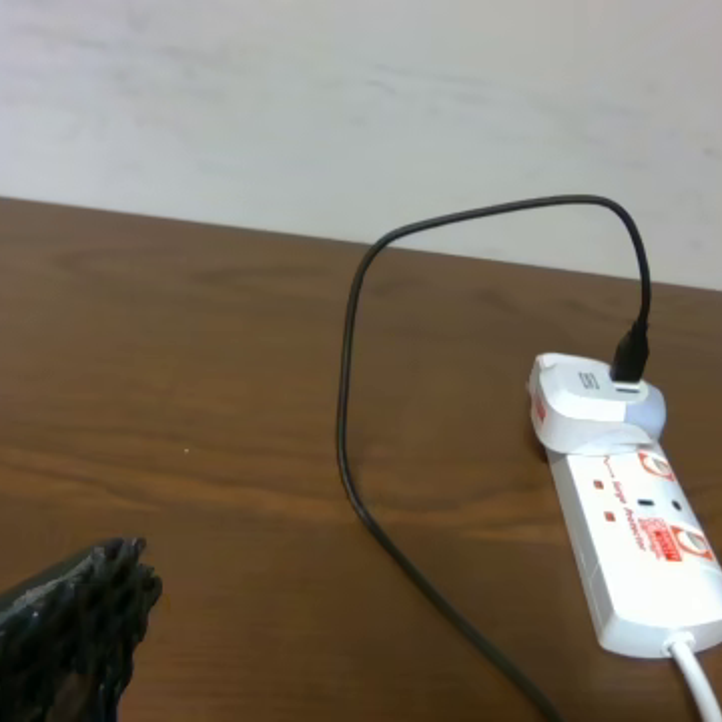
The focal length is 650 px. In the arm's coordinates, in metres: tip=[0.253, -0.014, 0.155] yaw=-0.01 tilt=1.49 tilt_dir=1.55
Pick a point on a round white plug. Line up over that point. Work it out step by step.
Round white plug: pixel (588, 398)
Going straight down, the gripper lands: below the image
Error right in the image ~ 0.084 m
Error up in the image ~ 0.221 m
Image right, in the arm's axes = (cos(yaw), sin(yaw)) = (cos(-0.01), sin(-0.01)) = (1.000, -0.010)
Image up, in the arm's axes = (-sin(yaw), cos(yaw)) = (0.010, 1.000)
Move = error right * image right + error up * image up = 0.084 * (1.000, -0.010) + 0.221 * (0.010, 1.000) = (0.086, 0.220) m
Target = tip + move = (0.253, -0.014) + (0.086, 0.220) = (0.339, 0.206) m
Distance to move = sqrt(0.086**2 + 0.220**2) = 0.236 m
Already lined up (within 0.02 m)? 0.236 >= 0.02, so no
